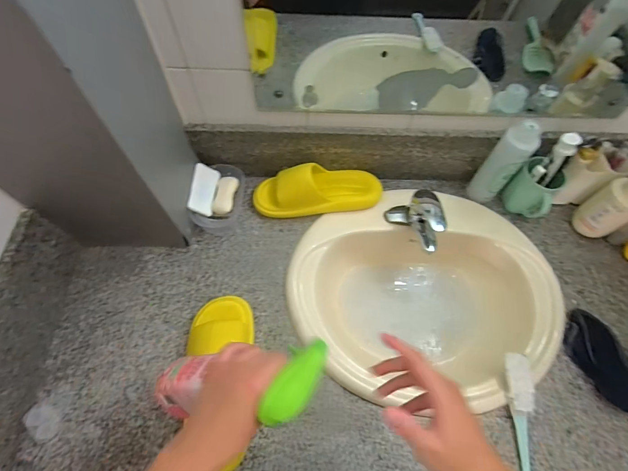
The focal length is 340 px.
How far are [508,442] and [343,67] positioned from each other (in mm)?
1003

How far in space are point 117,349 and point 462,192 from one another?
791mm

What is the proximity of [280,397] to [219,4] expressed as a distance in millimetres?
520

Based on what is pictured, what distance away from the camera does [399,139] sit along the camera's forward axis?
685mm

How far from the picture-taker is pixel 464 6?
3.940ft

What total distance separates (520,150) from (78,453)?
0.914 meters

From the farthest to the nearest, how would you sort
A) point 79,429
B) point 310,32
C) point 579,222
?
point 310,32, point 579,222, point 79,429

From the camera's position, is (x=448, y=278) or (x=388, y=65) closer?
(x=448, y=278)

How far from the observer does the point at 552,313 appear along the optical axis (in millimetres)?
654

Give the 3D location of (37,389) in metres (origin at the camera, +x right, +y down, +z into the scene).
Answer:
(-0.460, 0.256, 0.564)

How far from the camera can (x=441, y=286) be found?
788 mm

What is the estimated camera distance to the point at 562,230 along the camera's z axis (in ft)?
2.485

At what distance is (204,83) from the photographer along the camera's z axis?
581 millimetres

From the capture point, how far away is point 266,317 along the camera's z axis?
644 mm

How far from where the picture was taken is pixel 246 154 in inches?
28.75

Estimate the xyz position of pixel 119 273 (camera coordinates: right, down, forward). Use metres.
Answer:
(-0.387, 0.076, 0.678)

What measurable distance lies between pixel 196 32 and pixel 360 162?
0.392 metres

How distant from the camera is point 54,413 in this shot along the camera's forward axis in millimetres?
554

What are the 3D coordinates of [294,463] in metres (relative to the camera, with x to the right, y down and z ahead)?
(-0.030, 0.361, 0.539)

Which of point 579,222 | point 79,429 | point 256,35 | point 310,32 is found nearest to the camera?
point 79,429

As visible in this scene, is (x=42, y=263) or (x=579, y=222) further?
(x=579, y=222)

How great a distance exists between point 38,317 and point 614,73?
1206 mm

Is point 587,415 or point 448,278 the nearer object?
point 587,415
